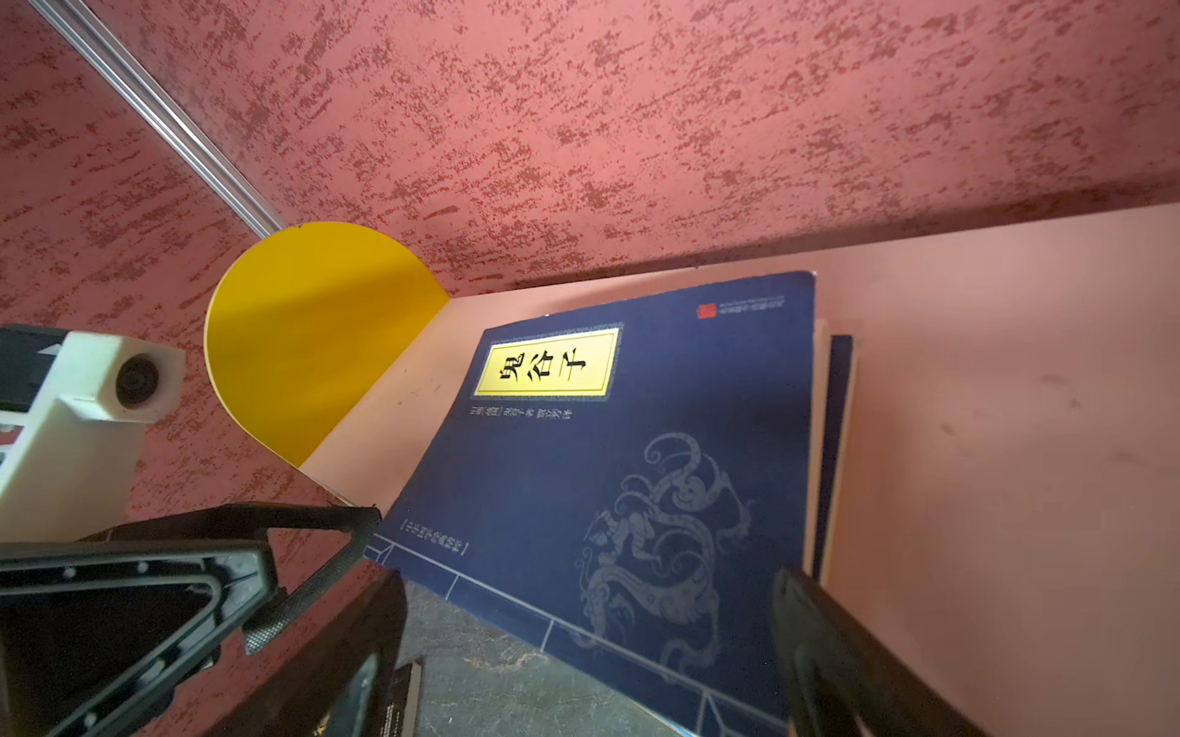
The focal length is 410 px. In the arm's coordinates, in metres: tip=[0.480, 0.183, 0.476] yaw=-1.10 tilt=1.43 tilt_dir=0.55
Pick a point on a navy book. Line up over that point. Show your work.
Navy book: at (604, 510)
Going straight down, the gripper lands at: (639, 654)
Error right in the picture ≈ -0.006 m
Error up in the picture ≈ 0.040 m
Picture right, in the arm's axes = (cos(yaw), sin(yaw)) = (cos(-1.10), sin(-1.10)) = (0.454, -0.891)
Picture up, in the arm's axes = (-sin(yaw), cos(yaw)) = (0.891, 0.454)
Move = error right × picture right + error up × picture up = -0.006 × (0.454, -0.891) + 0.040 × (0.891, 0.454) = (0.033, 0.024) m
Target = tip + move = (0.480, 0.183) + (0.033, 0.024) = (0.513, 0.207) m
Length of the move = √(0.033² + 0.024²) = 0.041 m
Lined up before the move (within 0.02 m)? 0.041 ≥ 0.02, so no
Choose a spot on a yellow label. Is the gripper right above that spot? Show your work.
Yellow label: at (559, 364)
Going straight down, the gripper lands at: (639, 654)
Error right in the picture ≈ -0.020 m
Error up in the picture ≈ 0.112 m
Picture right, in the arm's axes = (cos(yaw), sin(yaw)) = (cos(-1.10), sin(-1.10)) = (0.454, -0.891)
Picture up, in the arm's axes = (-sin(yaw), cos(yaw)) = (0.891, 0.454)
Move = error right × picture right + error up × picture up = -0.020 × (0.454, -0.891) + 0.112 × (0.891, 0.454) = (0.091, 0.069) m
Target = tip + move = (0.480, 0.183) + (0.091, 0.069) = (0.571, 0.252) m
Length of the move = √(0.091² + 0.069²) = 0.114 m
Lined up (within 0.02 m)? 0.114 ≥ 0.02, so no
